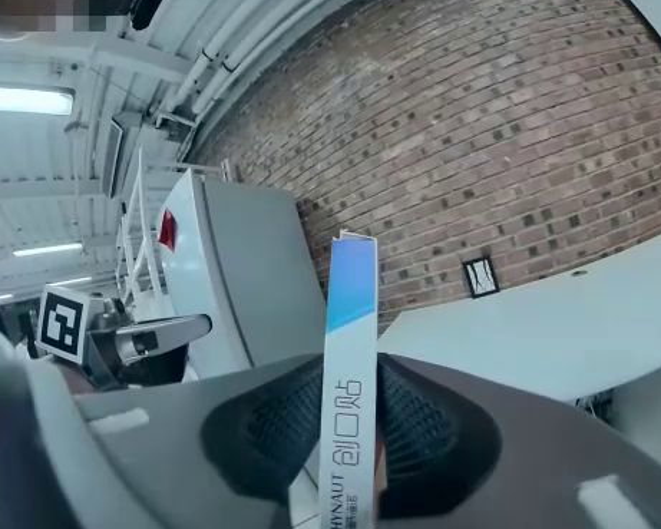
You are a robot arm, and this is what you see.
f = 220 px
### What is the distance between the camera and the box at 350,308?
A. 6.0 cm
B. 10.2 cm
B.

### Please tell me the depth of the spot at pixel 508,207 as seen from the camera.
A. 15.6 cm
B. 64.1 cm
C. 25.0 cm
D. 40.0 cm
B.

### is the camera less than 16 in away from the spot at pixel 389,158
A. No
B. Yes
A.

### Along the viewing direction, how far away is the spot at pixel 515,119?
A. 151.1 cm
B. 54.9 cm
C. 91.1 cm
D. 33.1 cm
B.

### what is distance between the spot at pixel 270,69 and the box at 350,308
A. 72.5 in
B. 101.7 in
A.

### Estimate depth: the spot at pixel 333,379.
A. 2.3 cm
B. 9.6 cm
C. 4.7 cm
B.

